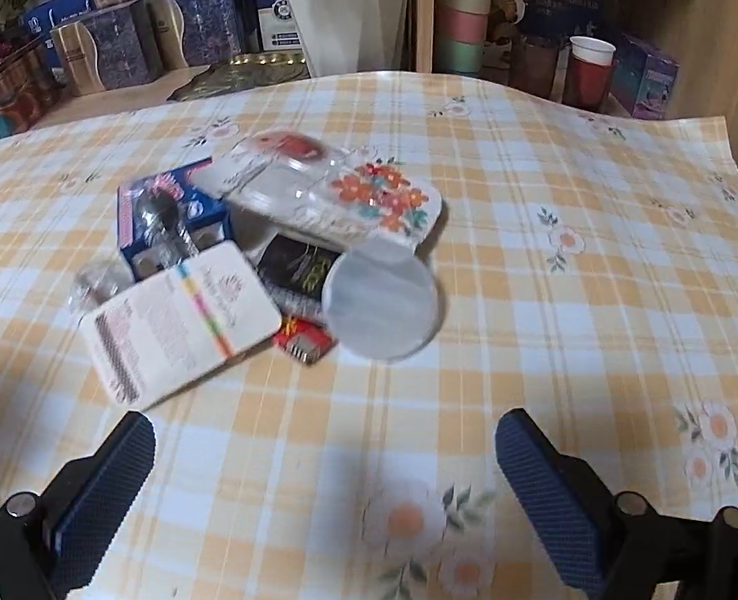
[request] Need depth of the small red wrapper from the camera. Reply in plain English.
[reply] Estimated at 236 mm.
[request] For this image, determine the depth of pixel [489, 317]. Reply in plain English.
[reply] Roughly 257 mm from the viewpoint.
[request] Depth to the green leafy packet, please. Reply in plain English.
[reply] I can't see the green leafy packet here.
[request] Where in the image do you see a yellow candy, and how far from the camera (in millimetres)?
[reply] I can't find the yellow candy in this picture.
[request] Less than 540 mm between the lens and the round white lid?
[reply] Yes.
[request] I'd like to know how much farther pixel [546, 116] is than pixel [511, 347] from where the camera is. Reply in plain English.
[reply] Pixel [546, 116] is farther by 196 mm.
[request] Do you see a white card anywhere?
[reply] Yes.
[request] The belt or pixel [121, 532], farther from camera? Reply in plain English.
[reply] The camera can't see the belt from here.
